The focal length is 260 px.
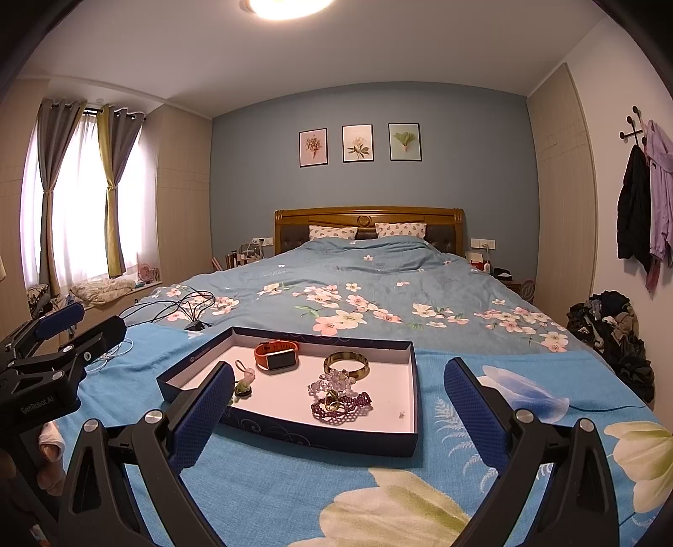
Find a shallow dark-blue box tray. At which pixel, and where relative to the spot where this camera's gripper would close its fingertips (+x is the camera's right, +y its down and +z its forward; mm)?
[319,438], offset (-18, 94, 74)

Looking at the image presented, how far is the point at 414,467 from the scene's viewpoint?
178 mm

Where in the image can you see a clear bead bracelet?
(334,381)

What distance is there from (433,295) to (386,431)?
0.88 meters

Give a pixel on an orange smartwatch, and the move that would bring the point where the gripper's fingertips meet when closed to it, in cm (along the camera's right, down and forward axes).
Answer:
[277,356], offset (-8.4, 5.2, 21.2)

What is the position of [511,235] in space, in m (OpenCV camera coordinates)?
(1.649, -0.531, 2.023)

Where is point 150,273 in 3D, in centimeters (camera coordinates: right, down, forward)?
(-189.1, -18.5, 210.9)

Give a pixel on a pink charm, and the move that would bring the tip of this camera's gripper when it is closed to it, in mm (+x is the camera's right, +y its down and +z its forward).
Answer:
(247, 375), offset (-121, 75, 189)

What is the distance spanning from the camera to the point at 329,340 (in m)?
0.38

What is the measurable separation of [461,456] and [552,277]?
2396mm

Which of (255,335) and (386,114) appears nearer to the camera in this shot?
(255,335)

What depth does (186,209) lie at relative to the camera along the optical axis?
7.766 ft

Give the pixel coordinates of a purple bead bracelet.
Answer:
[343, 408]

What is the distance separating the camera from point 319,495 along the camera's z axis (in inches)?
6.11

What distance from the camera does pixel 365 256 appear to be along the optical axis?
189.2 centimetres

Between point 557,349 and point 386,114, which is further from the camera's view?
point 386,114

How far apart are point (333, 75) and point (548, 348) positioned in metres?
2.68

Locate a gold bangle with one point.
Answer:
(347, 364)

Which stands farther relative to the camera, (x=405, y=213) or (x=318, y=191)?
(x=318, y=191)

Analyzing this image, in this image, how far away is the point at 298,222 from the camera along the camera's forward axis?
2.42m

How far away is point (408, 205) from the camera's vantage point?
7.269 feet

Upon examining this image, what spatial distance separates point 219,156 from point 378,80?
198.9 cm

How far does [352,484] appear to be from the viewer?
16.7 cm
